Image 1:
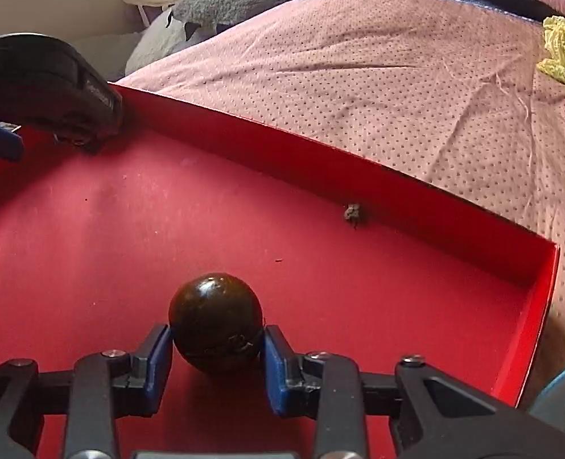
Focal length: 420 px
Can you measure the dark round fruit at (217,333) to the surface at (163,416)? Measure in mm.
59 mm.
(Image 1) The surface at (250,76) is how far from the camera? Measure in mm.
333 mm.
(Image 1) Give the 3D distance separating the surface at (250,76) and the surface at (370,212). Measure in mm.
175 mm.
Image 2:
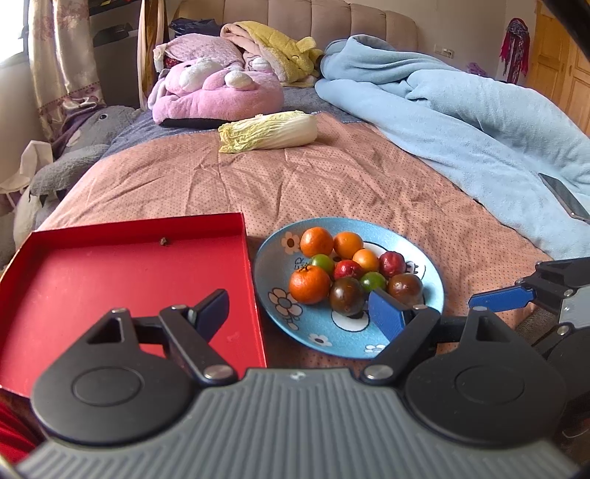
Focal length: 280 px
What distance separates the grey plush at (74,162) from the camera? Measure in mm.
672 mm.
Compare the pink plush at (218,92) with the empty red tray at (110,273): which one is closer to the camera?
The empty red tray.
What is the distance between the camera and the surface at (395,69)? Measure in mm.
726 mm.
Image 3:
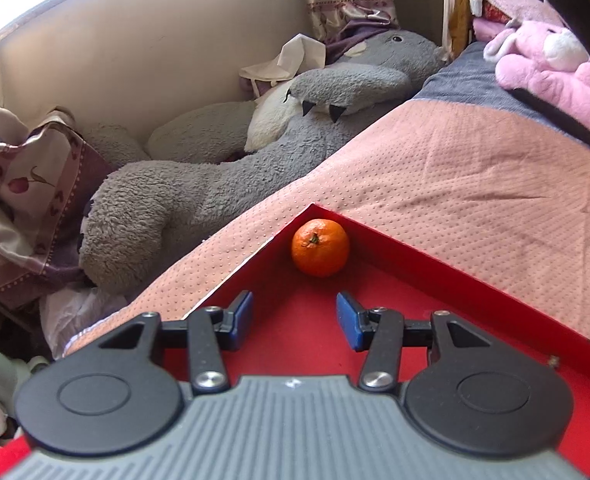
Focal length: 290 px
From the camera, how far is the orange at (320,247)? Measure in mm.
183 mm.
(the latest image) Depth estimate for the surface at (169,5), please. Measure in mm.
663 mm.
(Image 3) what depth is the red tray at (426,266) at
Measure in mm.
175 mm.
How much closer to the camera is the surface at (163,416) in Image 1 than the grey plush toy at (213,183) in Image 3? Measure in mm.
507 mm.
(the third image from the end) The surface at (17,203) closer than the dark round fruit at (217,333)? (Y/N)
N.
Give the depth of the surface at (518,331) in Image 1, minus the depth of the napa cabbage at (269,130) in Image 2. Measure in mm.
-361 mm.
